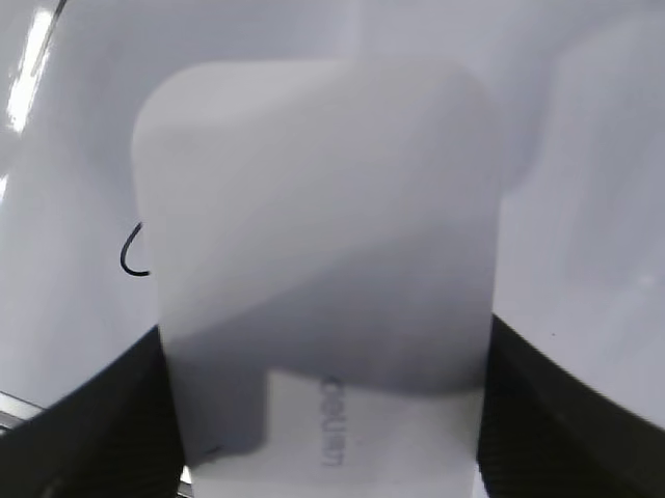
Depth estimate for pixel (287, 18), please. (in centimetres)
Its depth is about 21.9 cm.
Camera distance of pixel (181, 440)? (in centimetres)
Its depth is about 10.3 cm.
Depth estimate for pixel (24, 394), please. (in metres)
About 0.261 m.
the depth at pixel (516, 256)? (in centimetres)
It's 24.1 cm away.
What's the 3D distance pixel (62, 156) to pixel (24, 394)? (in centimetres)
Roughly 12.5 cm in a straight line.
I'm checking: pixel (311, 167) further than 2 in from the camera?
Yes
